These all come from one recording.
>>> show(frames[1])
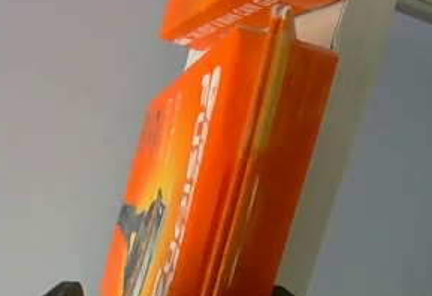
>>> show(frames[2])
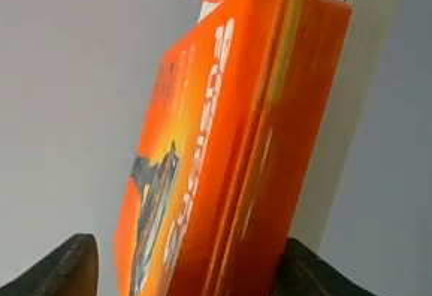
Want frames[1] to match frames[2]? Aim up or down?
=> down
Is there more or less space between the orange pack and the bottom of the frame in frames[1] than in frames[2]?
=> less
